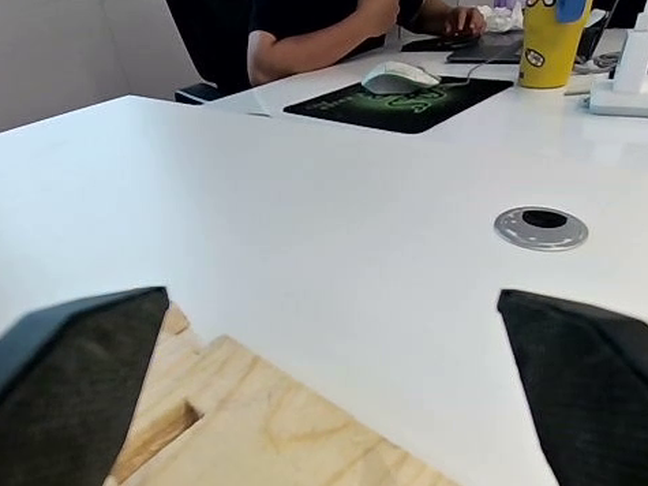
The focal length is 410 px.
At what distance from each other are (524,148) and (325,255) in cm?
27.1

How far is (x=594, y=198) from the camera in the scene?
32.6cm

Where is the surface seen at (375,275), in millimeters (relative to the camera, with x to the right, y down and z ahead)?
(33, 21, 264)

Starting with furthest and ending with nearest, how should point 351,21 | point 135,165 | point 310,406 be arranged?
point 351,21 → point 135,165 → point 310,406

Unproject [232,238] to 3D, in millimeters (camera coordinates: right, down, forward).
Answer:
(-71, -3, 324)

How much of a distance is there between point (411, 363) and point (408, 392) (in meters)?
0.018

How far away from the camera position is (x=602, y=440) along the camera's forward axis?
60 mm

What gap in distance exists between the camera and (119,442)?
7.3 centimetres

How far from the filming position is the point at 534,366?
3.10 inches

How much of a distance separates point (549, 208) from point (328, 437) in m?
0.254

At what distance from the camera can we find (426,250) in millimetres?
285

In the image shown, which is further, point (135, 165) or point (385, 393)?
point (135, 165)

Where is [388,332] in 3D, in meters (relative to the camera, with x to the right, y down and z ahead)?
(0.035, 0.048, 0.218)

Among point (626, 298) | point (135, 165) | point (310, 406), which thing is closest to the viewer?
point (310, 406)

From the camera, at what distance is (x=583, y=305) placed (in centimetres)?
7.4

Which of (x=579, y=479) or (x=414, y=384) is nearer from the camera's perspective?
(x=579, y=479)

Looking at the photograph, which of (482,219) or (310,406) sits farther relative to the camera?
(482,219)

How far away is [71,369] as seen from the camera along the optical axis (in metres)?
0.061

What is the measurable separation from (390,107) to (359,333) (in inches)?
18.36

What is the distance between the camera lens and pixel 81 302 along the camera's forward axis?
0.069 m

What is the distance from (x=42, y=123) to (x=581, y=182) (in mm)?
736

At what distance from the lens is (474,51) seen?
34.74 inches

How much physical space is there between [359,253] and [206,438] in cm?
17.1
